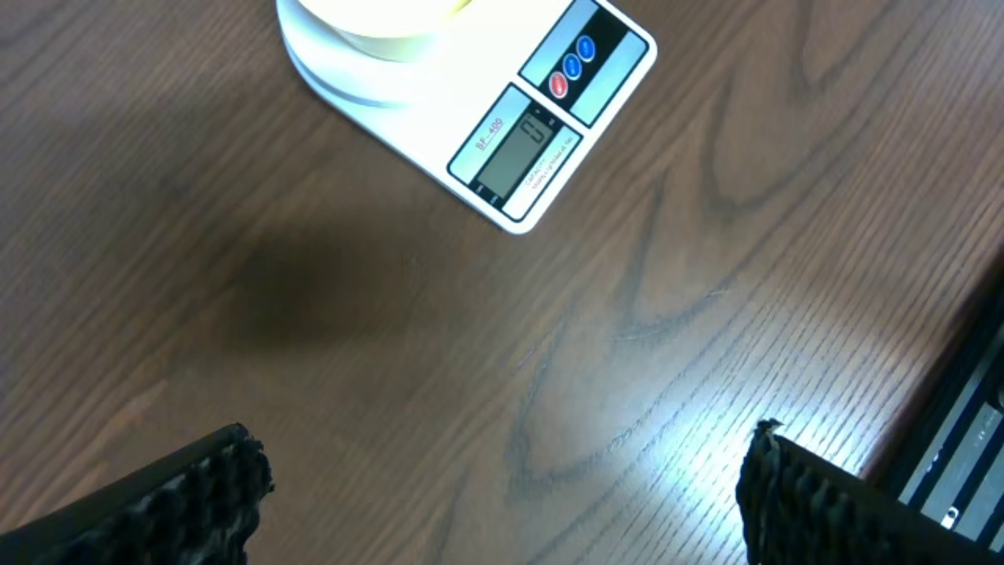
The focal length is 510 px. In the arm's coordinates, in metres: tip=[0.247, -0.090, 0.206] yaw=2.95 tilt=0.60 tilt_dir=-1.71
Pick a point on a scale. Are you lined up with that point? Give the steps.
Scale: pixel (493, 110)
Where the gripper would land if it went straight down: (516, 387)
Gap right in the picture ≈ -0.014 m
Gap up in the picture ≈ 0.163 m
Picture right, in the arm's axes = (cos(yaw), sin(yaw)) = (cos(2.95), sin(2.95)) = (-0.982, 0.190)
Picture up, in the arm's axes = (-sin(yaw), cos(yaw)) = (-0.190, -0.982)
Move = gap right · picture right + gap up · picture up = -0.014 · (-0.982, 0.190) + 0.163 · (-0.190, -0.982) = (-0.017, -0.163) m
New position = tip + move = (0.247, -0.090) + (-0.017, -0.163) = (0.230, -0.253) m
Length of the move = √((-0.017)² + (-0.163)²) = 0.164 m
Lined up (within 0.02 m)? 0.164 ≥ 0.02, so no
